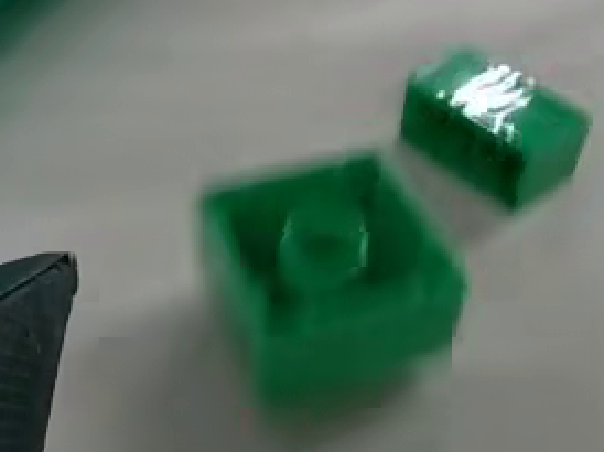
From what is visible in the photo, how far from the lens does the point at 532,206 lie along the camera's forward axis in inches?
6.83

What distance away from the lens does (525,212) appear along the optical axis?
0.172m

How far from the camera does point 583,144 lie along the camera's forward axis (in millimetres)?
174

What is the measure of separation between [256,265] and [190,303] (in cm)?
1.7

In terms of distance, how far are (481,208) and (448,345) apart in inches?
1.77

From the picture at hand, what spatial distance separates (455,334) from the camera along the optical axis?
0.148m

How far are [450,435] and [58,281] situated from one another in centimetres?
6.8

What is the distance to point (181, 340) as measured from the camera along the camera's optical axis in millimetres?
147

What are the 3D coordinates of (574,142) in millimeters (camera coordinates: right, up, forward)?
(54, 17, 171)

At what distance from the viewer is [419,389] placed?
14.0 centimetres

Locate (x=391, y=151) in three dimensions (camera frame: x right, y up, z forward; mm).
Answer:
(19, 16, 185)

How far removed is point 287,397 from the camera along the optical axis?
5.30 inches

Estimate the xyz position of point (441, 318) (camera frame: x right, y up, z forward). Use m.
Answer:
(0.021, -0.014, 0.130)

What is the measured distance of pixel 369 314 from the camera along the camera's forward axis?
4.95 inches

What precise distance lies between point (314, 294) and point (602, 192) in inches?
3.05

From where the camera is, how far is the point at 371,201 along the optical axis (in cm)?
14.4
